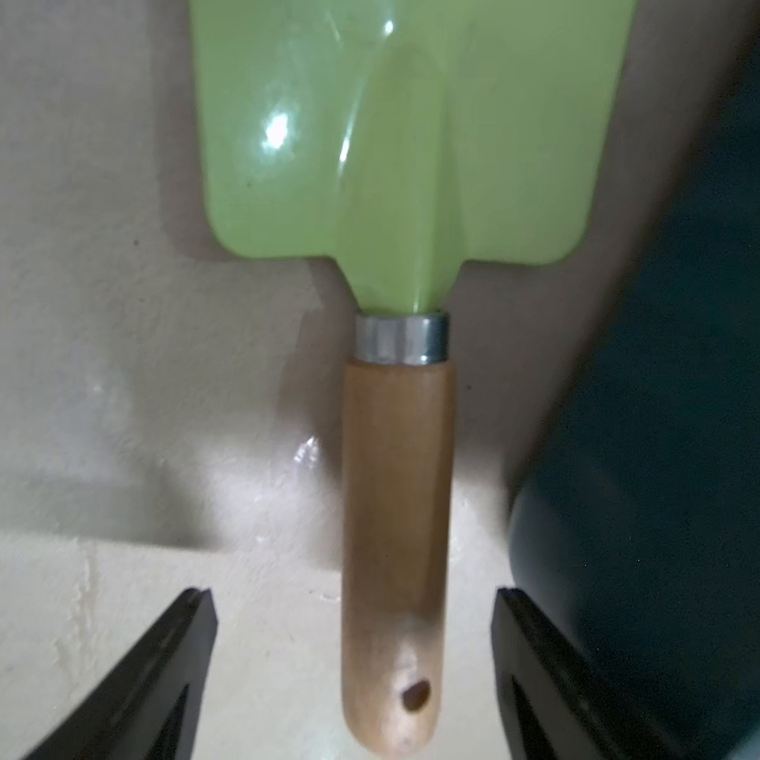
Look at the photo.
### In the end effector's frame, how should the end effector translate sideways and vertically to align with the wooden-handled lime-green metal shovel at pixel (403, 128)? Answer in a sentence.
The in-plane displacement from the gripper axis to the wooden-handled lime-green metal shovel at pixel (403, 128) amounts to 0.8 centimeters to the right and 9.0 centimeters up.

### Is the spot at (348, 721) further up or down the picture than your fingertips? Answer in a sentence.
The spot at (348, 721) is further down in the picture.

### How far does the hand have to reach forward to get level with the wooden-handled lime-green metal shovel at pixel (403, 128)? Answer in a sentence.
The remaining forward travel before the fingers are even with the wooden-handled lime-green metal shovel at pixel (403, 128) is 2.2 centimeters.

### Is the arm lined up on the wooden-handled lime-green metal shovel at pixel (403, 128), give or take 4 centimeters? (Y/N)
N

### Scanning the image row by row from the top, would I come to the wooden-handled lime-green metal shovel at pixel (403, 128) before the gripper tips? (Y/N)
Y.

